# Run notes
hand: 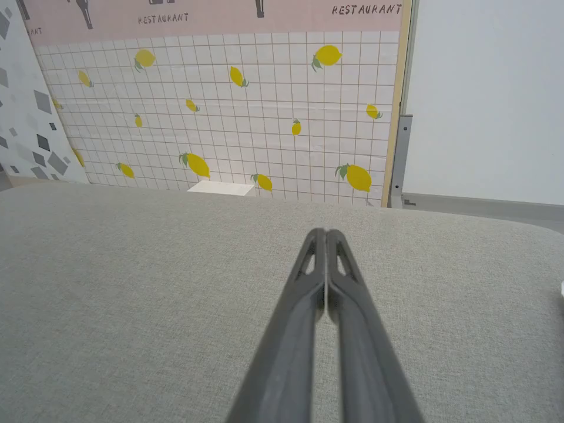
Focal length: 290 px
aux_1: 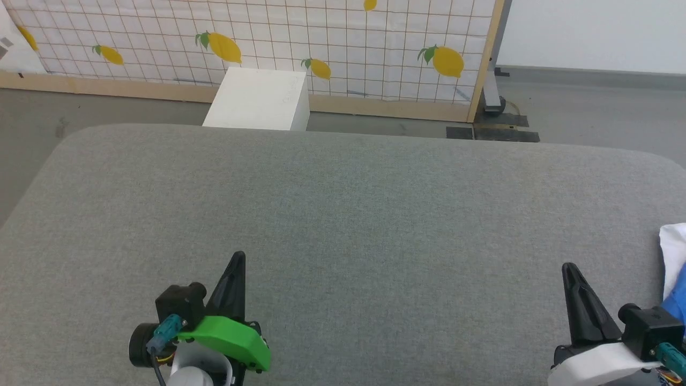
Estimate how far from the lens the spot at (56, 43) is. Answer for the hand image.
41.7 inches
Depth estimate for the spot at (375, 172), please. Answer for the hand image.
35.7 inches
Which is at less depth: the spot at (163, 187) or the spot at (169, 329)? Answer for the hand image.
the spot at (169, 329)
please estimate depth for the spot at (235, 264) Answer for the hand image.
13.5 inches
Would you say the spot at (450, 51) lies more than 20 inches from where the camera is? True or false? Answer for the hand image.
true
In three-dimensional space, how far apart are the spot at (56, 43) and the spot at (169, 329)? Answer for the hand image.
49.1 inches
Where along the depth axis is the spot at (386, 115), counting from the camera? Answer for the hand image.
32.1 inches
